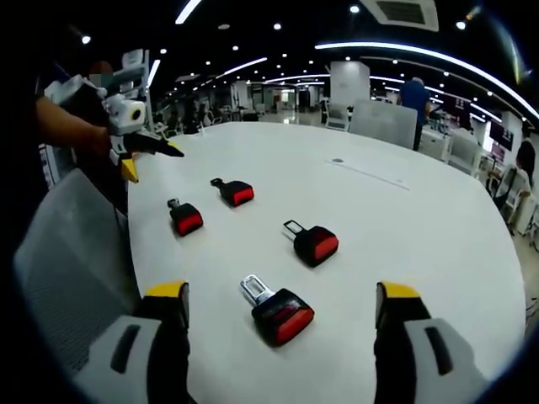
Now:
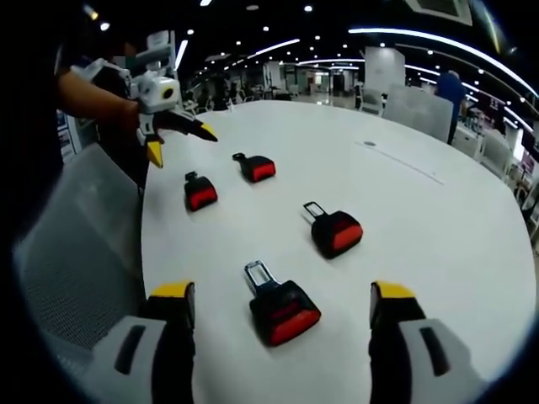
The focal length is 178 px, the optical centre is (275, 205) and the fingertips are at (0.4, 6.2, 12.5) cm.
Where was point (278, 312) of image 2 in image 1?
[278, 314]
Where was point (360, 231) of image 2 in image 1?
[336, 241]
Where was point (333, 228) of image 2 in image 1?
[313, 241]
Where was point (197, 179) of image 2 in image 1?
[181, 206]
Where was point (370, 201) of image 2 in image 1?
[342, 215]
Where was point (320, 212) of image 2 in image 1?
[299, 229]
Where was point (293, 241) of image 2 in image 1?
[278, 256]
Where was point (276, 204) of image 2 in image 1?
[258, 225]
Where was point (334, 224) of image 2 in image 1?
[313, 237]
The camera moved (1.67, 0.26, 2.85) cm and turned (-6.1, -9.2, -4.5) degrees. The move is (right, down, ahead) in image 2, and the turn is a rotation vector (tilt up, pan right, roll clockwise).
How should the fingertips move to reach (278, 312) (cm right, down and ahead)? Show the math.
Match in image 1: (278, 314)
Lens distortion: large, but it mostly cancels out here
With the camera's turn undone = (278, 314) rotated by (6.1, 9.2, 4.5) degrees = (298, 292)
Shift in x = 298 - 278 = 20 px
Pixels from centre = 298 - 275 = 23 px
Depth = (focal length · move right - pixels from centre · move ahead) / shift = (178 · 1.67 - 23 · 2.85) / 20 = (297.26 - 65.55) / 20 = 231.71 / 20 = 11.6 cm
Right of the camera ≈ 0.2 cm
Down from the camera ≈ 8.0 cm
From the fingertips = (right, down, depth) - fingertips = (0.2, 8.0, 11.6) - (0.4, 6.2, 12.5) = (-0.2, 1.8, -0.9) cm
Between the fingers? maybe
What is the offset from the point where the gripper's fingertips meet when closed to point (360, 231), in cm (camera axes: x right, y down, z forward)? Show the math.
Match in image 1: (336, 241)
Lens distortion: small
With the camera's turn undone = (336, 241) rotated by (6.1, 9.2, 4.5) degrees = (366, 229)
Shift in x = 366 - 360 = 6 px, too small to triangulate
Estimated depth ≈ 18.4 cm
Right of the camera ≈ 9.5 cm
Down from the camera ≈ 2.8 cm
From the fingertips = (right, down, depth) - fingertips = (9.5, 2.8, 18.4) - (0.4, 6.2, 12.5) = (9.1, -3.4, 5.9) cm
Between the fingers? no
